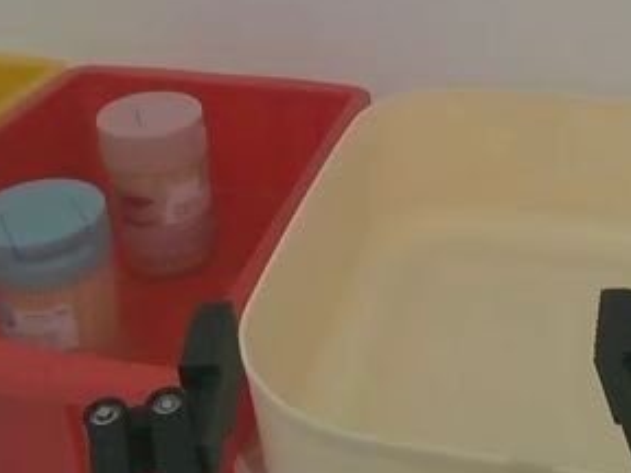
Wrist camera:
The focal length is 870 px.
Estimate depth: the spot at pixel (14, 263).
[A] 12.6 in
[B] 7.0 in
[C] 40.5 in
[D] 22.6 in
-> A
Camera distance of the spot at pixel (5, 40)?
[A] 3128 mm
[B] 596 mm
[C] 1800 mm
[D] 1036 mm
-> B
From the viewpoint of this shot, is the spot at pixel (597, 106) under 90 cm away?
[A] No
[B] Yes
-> B
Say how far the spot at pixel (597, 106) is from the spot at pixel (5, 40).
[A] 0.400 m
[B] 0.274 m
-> A
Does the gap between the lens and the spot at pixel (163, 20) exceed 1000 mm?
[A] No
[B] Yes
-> A
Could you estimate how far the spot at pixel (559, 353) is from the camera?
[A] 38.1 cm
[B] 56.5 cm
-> A
